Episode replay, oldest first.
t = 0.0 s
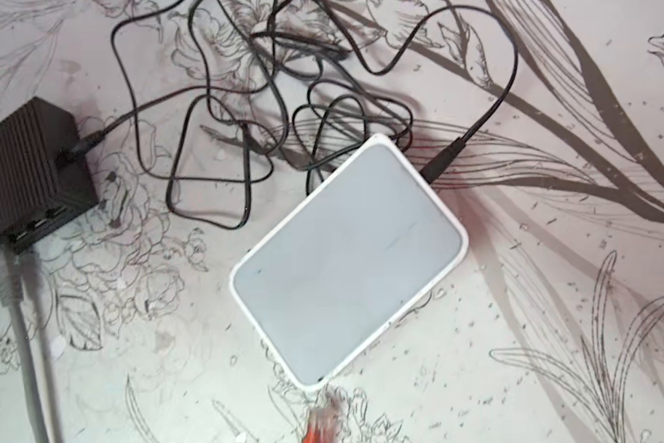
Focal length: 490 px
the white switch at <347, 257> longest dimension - 10 centimeters
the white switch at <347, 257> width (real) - 7 centimeters
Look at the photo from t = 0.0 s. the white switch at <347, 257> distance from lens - 23 centimeters
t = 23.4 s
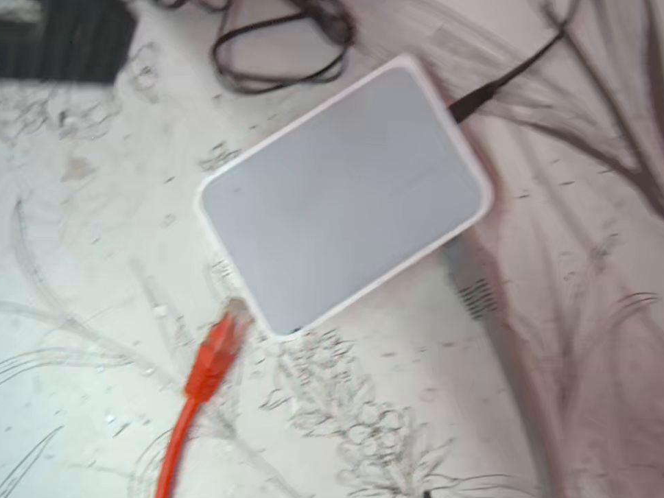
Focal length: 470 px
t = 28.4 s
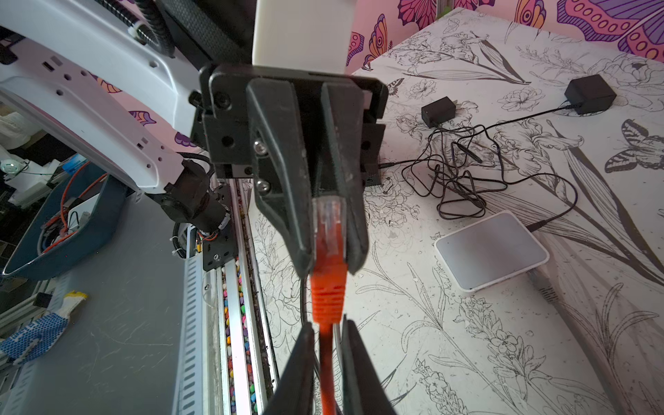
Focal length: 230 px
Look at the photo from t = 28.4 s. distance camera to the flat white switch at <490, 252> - 28 centimeters
